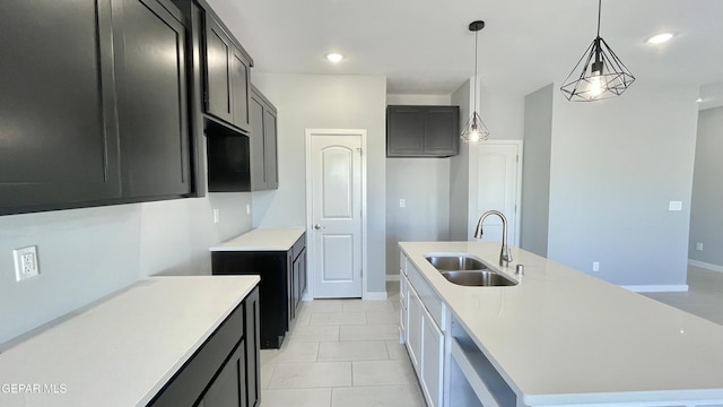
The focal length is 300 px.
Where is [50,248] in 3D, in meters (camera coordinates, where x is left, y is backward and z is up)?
(1.19, -1.16, -0.17)

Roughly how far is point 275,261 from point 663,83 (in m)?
5.22

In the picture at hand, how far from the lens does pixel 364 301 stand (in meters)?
3.73

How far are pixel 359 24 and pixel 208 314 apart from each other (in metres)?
2.36

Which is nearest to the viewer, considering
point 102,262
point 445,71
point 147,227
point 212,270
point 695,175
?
point 102,262

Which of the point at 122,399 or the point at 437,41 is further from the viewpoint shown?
the point at 437,41

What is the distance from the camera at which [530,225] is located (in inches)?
169

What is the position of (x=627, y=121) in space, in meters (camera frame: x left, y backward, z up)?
(-3.49, -3.95, 1.07)

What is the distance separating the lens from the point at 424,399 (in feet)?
6.46

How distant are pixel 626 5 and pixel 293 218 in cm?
354

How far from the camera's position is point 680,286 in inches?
161

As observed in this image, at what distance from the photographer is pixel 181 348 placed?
986 millimetres

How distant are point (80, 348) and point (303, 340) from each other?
1999mm

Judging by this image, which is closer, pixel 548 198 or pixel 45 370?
pixel 45 370

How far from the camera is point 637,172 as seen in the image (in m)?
3.99

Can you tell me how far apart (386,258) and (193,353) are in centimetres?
367

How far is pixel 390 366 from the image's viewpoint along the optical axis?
2.37 meters

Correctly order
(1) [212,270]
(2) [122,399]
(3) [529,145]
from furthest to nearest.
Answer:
(3) [529,145] → (1) [212,270] → (2) [122,399]

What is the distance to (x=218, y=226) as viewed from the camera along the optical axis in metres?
2.69

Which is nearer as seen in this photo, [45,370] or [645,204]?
[45,370]

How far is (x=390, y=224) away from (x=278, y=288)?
231cm

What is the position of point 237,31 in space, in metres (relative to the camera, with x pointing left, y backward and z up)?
(1.06, -2.59, 1.48)

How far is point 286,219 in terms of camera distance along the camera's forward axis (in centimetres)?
368
